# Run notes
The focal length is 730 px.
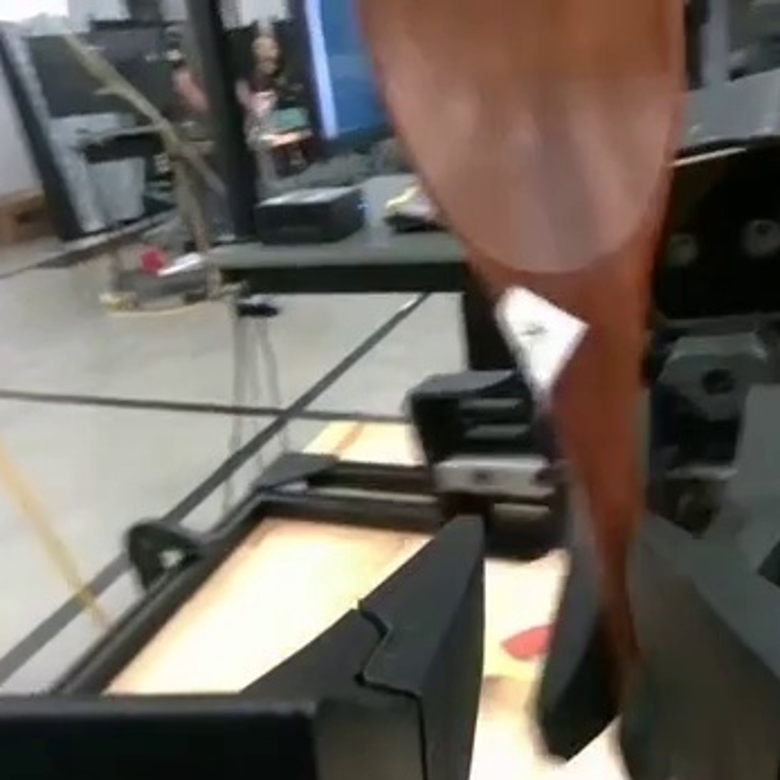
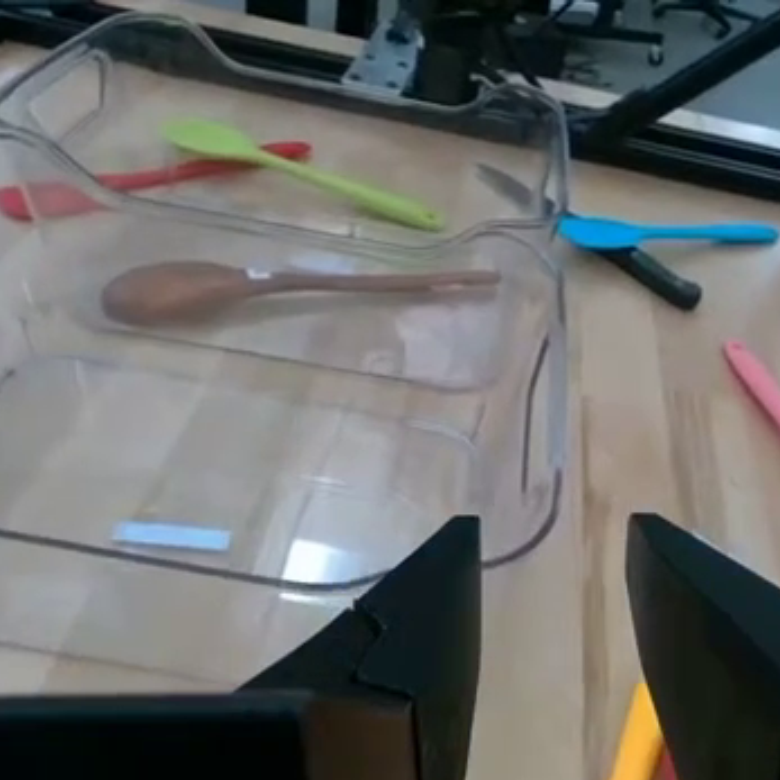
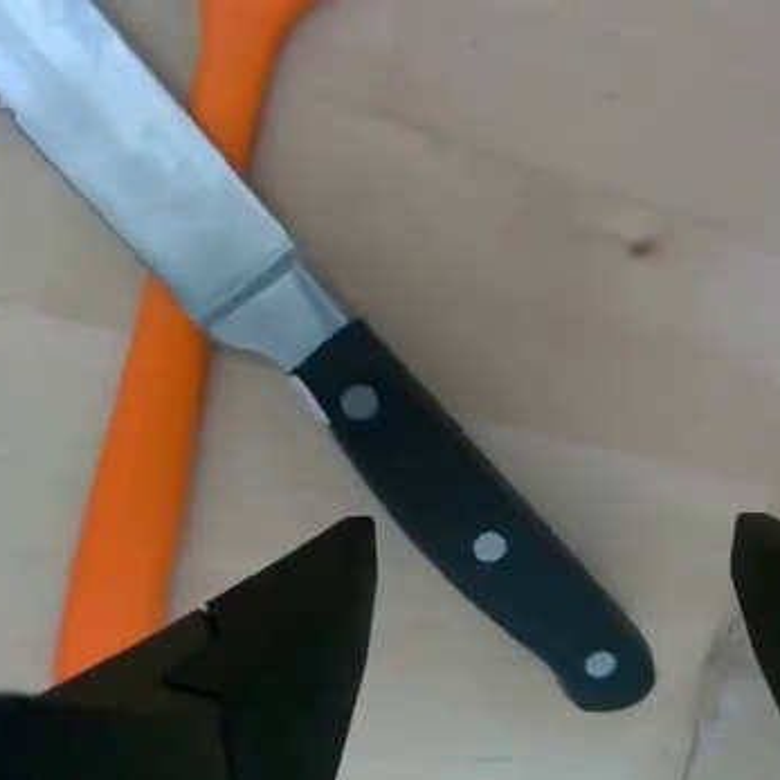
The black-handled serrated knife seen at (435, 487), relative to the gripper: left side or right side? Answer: left
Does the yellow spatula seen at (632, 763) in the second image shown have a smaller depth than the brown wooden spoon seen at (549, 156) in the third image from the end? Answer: No
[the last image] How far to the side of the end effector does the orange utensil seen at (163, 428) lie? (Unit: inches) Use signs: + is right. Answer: -2.6
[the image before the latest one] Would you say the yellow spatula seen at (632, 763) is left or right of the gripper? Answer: right
